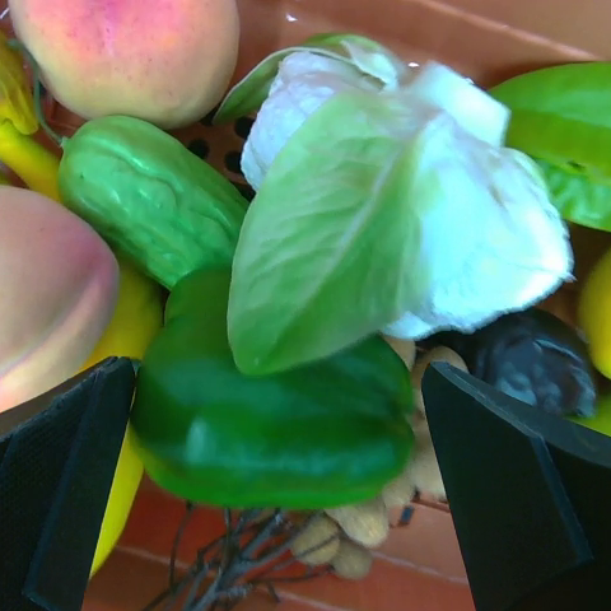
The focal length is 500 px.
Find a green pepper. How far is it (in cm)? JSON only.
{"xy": [315, 435], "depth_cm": 13.6}
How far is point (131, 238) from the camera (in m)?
0.173
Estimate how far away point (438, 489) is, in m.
0.181
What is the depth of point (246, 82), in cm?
19.4
